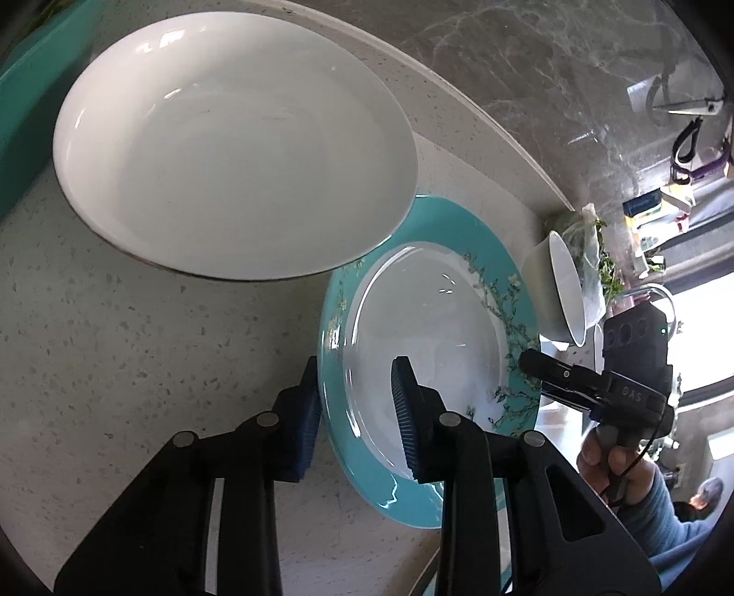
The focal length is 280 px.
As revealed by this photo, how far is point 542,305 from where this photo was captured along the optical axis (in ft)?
0.769

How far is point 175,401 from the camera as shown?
108mm

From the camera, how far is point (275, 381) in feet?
0.460

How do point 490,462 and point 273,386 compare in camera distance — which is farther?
point 273,386

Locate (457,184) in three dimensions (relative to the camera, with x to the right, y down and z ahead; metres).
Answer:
(0.104, -0.115, 0.268)

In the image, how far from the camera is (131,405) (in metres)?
0.094

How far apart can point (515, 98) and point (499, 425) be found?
1.027 feet

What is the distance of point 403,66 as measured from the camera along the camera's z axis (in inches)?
6.73

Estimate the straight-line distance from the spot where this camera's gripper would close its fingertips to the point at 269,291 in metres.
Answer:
0.063

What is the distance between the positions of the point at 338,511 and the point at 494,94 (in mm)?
365

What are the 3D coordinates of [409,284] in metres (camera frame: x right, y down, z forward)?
(0.031, -0.006, 0.167)

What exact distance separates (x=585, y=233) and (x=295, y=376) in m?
0.486

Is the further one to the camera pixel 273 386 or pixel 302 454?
pixel 273 386

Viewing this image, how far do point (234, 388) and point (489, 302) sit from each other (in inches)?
7.18

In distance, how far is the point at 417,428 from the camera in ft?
0.246

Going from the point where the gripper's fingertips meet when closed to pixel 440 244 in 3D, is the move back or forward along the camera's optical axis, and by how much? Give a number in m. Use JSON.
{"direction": "forward", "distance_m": 0.053}

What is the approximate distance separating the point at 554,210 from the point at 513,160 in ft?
0.617

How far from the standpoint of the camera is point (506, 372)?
0.655 ft

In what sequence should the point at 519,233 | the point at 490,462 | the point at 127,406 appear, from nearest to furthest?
the point at 490,462 < the point at 127,406 < the point at 519,233

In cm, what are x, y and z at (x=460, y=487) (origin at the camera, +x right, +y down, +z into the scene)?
(2.3, 4.3, 4.9)

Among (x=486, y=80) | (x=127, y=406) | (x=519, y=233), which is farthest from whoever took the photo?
(x=519, y=233)

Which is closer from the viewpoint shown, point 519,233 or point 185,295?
point 185,295

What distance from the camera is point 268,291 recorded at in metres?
0.149

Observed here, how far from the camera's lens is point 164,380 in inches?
4.21

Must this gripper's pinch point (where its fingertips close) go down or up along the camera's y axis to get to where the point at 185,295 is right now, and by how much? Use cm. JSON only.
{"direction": "up", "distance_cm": 3.4}

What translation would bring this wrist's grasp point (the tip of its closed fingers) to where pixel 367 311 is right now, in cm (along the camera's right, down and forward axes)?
(0.5, -2.6, 1.9)

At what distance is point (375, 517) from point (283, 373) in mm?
116
